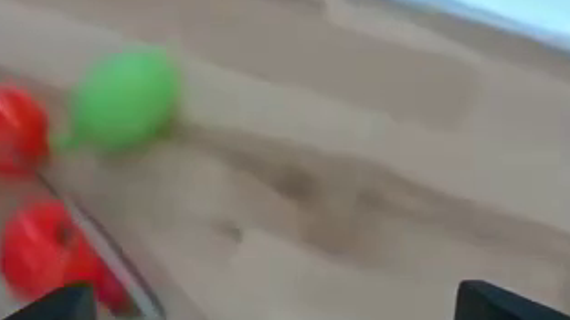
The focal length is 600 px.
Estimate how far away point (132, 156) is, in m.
0.374
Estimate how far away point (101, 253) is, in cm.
36.7
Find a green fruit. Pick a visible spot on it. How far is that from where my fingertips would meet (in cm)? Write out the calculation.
Where the fingertips would meet: at (293, 307), depth ≈ 10.9 cm
Green fruit: at (126, 90), depth ≈ 33.4 cm
Ahead = object depth - fingertip depth = 33.4 - 10.9 = 22.5 cm
Right of the fingertips ≈ -7.2 cm
Down from the fingertips ≈ -8.3 cm
Straight-line distance = √(ahead² + right² + down²) = √(22.5² + (-7.2)² + (-8.3)²) = 25.0 cm
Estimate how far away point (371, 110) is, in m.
0.347
